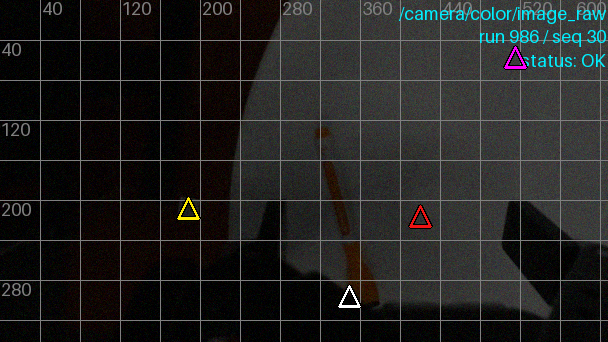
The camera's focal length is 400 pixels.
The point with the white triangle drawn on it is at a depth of 9.1 cm.
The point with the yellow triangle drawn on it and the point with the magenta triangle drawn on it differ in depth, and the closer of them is the point with the magenta triangle drawn on it.
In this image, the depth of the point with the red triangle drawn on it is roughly 26.5 cm.
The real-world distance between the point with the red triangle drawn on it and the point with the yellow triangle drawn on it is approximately 86.2 cm.
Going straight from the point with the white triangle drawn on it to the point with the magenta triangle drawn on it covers 21.9 cm.
